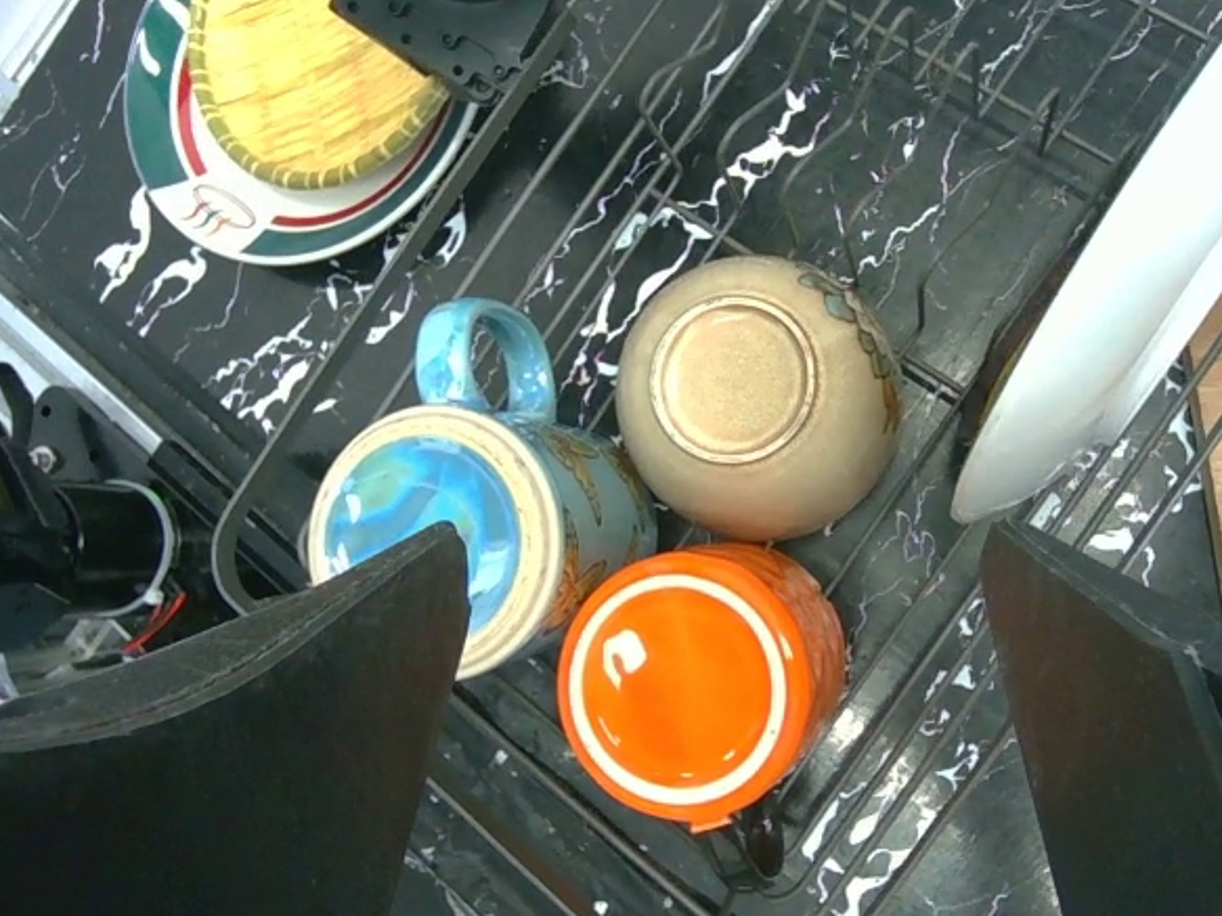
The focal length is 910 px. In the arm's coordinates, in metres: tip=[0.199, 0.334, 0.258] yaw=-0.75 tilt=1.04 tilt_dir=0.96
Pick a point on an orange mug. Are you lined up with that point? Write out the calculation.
Orange mug: pixel (703, 663)
Spot straight below the gripper: (856, 551)
Offset right in the image ≈ -0.039 m
Offset up in the image ≈ -0.035 m
Image right, in the arm's axes = (cos(yaw), sin(yaw)) = (cos(-0.75), sin(-0.75)) = (0.732, -0.682)
Image up, in the arm's axes = (-sin(yaw), cos(yaw)) = (0.682, 0.732)
Move = offset right × image right + offset up × image up = -0.039 × (0.732, -0.682) + (-0.035) × (0.682, 0.732) = (-0.052, 0.001) m
Target = tip + move = (0.199, 0.334) + (-0.052, 0.001) = (0.147, 0.335) m
Length of the move = √((-0.052)² + 0.001²) = 0.052 m
Lined up (within 0.02 m)? 0.052 ≥ 0.02, so no
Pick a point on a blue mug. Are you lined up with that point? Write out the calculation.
Blue mug: pixel (506, 474)
Spot straight below the gripper: (856, 551)
Offset right in the image ≈ -0.091 m
Offset up in the image ≈ 0.022 m
Image right, in the arm's axes = (cos(yaw), sin(yaw)) = (cos(-0.75), sin(-0.75)) = (0.732, -0.682)
Image up, in the arm's axes = (-sin(yaw), cos(yaw)) = (0.682, 0.732)
Move = offset right × image right + offset up × image up = -0.091 × (0.732, -0.682) + 0.022 × (0.682, 0.732) = (-0.052, 0.078) m
Target = tip + move = (0.199, 0.334) + (-0.052, 0.078) = (0.147, 0.412) m
Length of the move = √((-0.052)² + 0.078²) = 0.094 m
Lined up (within 0.02 m)? 0.094 ≥ 0.02, so no
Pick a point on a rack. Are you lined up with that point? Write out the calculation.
Rack: pixel (883, 139)
Spot straight below the gripper: (856, 551)
Offset right in the image ≈ 0.016 m
Offset up in the image ≈ 0.179 m
Image right, in the arm's axes = (cos(yaw), sin(yaw)) = (cos(-0.75), sin(-0.75)) = (0.732, -0.682)
Image up, in the arm's axes = (-sin(yaw), cos(yaw)) = (0.682, 0.732)
Move = offset right × image right + offset up × image up = 0.016 × (0.732, -0.682) + 0.179 × (0.682, 0.732) = (0.134, 0.120) m
Target = tip + move = (0.199, 0.334) + (0.134, 0.120) = (0.333, 0.454) m
Length of the move = √(0.134² + 0.120²) = 0.180 m
Lined up (within 0.02 m)? 0.180 ≥ 0.02, so no
